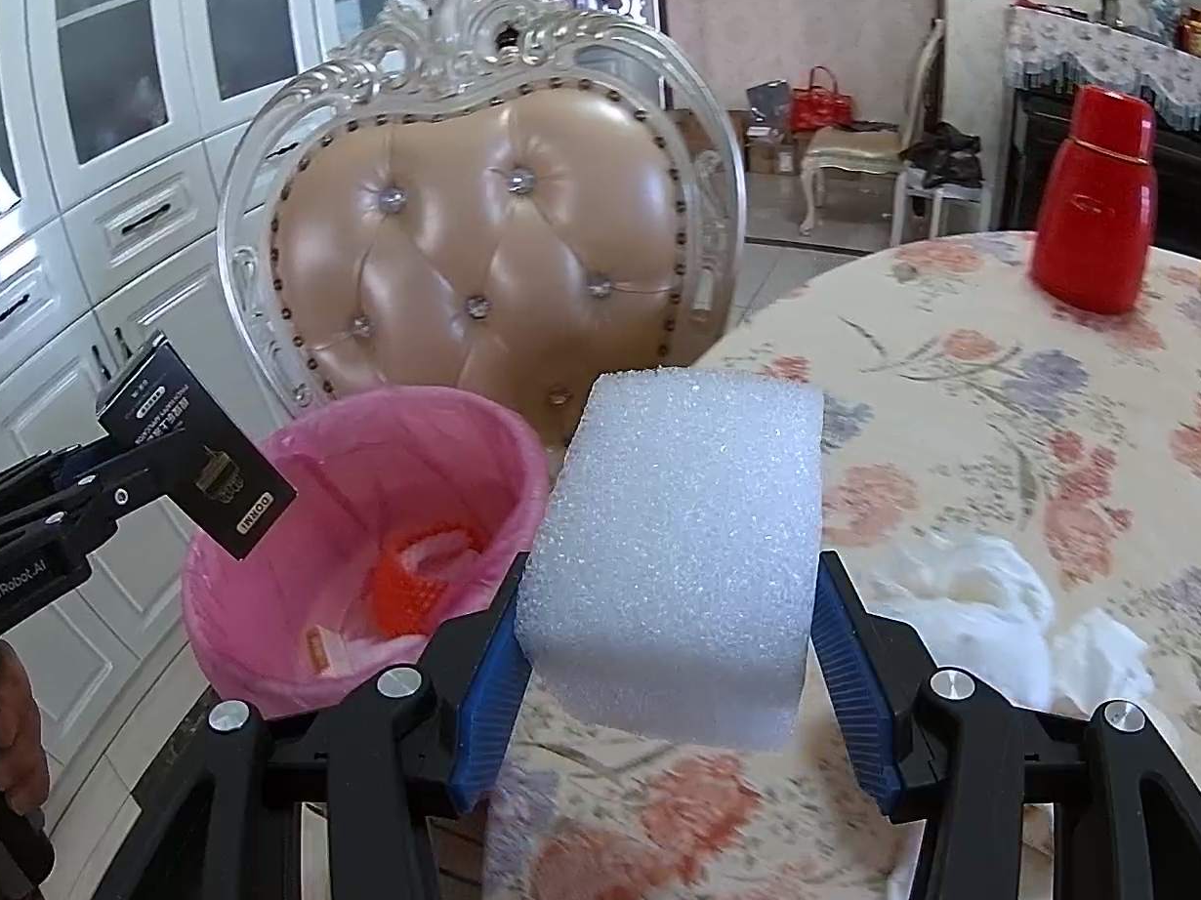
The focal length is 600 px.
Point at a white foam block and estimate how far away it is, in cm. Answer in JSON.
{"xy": [665, 601], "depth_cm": 9.3}
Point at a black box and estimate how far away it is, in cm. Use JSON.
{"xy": [236, 491], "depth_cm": 17.9}
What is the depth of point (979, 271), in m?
0.59
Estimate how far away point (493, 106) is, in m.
0.50
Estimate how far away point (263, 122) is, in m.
0.43
